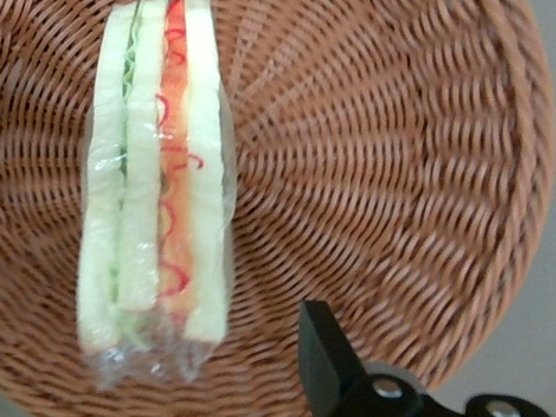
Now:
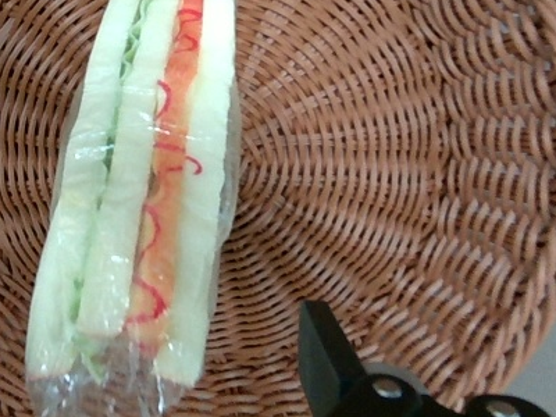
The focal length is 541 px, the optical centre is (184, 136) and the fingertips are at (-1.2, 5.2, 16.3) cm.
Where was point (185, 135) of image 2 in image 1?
[185, 137]
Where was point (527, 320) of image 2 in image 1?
[509, 257]
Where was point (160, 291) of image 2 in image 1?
[182, 268]
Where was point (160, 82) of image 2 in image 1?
[158, 95]
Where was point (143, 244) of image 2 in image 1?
[163, 232]
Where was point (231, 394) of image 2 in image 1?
[263, 364]
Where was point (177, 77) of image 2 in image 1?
[171, 89]
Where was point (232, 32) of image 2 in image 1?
[213, 43]
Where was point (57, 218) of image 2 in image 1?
[88, 222]
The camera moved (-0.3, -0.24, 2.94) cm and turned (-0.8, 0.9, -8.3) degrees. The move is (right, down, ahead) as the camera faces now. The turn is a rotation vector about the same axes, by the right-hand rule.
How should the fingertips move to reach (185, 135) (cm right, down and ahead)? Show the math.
Same point in image 1: (185, 137)
Lens distortion: small
Corrected for the turn = (185, 137) rotated by (0.8, -0.9, 8.3) degrees = (177, 129)
Parallax in x = 177 − 185 = -8 px, too small to triangulate
Depth by eye ≈ 16.7 cm
Right of the camera = (x − centre x) × depth ÷ focal length = (185 − 184) × 16.7 ÷ 541 = 0.0 cm
Down from the camera = (y − centre y) × depth ÷ focal length = (135 − 136) × 16.7 ÷ 541 = 0.0 cm
From the fingertips = (right, down, depth) − fingertips = (0.0, 0.0, 16.7) − (-1.2, 5.2, 16.3) = (1.2, -5.2, 0.4) cm
Would closing now pinch that exact spot? no
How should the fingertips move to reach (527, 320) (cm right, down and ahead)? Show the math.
Same point in image 1: (509, 257)
Lens distortion: small
Corrected for the turn = (509, 257) rotated by (0.8, -0.9, 8.3) degrees = (476, 292)
Parallax in x = 476 − 527 = -51 px
Pixels from centre = 476 − 184 = 292 px
Depth = (focal length × move right − pixels from centre × move ahead) ÷ parallax = (541 × (-0.3) − 292 × 2.94) ÷ (-51) = (-162.3 − 858.48) ÷ (-51) = -1020.78 ÷ (-51) = 20.0 cm
Right of the camera ≈ 12.8 cm
Down from the camera ≈ 6.9 cm
From the fingertips = (right, down, depth) − fingertips = (12.8, 6.9, 20.0) − (-1.2, 5.2, 16.3) = (14.0, 1.7, 3.7) cm
Would closing now pinch that exact spot? no
